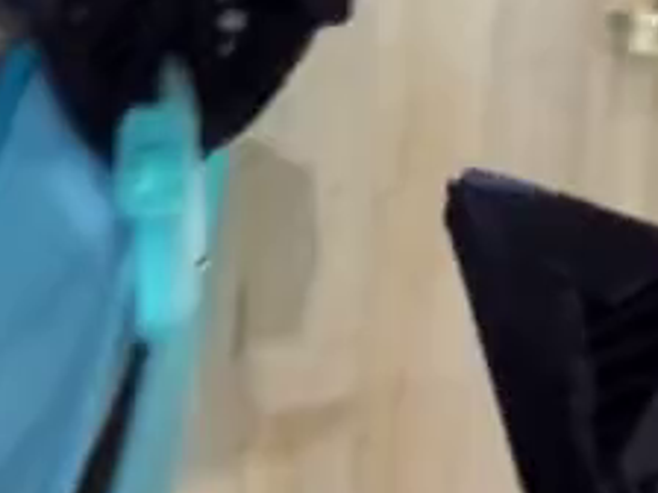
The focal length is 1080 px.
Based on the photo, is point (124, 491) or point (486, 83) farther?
point (486, 83)

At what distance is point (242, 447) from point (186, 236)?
0.15m

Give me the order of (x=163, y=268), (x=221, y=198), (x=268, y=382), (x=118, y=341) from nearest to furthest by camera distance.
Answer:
1. (x=163, y=268)
2. (x=118, y=341)
3. (x=221, y=198)
4. (x=268, y=382)

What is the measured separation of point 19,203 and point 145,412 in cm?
7.6

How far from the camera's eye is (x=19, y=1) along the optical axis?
23.9cm

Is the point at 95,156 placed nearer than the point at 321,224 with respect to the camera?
Yes

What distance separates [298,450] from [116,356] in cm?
13.4

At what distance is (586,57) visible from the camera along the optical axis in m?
0.42

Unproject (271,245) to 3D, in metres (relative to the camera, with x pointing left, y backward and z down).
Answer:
(0.021, -0.380, -0.001)

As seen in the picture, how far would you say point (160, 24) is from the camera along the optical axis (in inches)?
9.92

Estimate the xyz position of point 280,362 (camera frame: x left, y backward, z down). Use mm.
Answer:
(18, -391, 41)

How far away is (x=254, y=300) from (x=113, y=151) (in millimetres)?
127

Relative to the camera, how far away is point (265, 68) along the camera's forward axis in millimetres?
277

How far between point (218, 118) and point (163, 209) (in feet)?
0.13

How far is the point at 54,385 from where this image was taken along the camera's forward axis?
0.968ft

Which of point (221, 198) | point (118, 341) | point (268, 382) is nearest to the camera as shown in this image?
point (118, 341)

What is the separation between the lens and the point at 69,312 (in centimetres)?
29.3

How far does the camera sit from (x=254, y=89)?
0.28 metres

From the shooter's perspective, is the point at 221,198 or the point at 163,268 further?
the point at 221,198

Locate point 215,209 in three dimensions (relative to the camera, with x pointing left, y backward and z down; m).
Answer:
(0.039, -0.368, -0.013)

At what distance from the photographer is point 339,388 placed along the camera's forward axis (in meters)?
0.40

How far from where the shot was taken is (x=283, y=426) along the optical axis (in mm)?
397

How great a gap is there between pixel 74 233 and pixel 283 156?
10.2 centimetres
